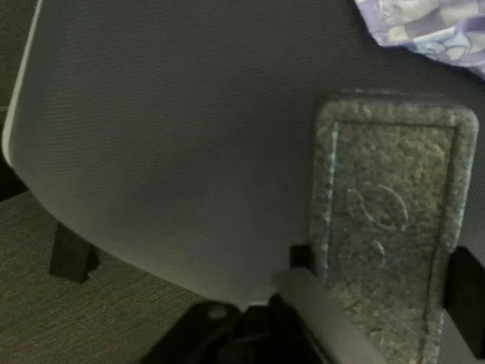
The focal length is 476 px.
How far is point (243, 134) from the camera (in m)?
0.207
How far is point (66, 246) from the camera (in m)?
0.991
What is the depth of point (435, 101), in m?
0.158
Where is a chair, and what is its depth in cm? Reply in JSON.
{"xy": [148, 135], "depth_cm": 20.8}
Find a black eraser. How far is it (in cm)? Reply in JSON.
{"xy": [394, 193], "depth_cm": 15.9}
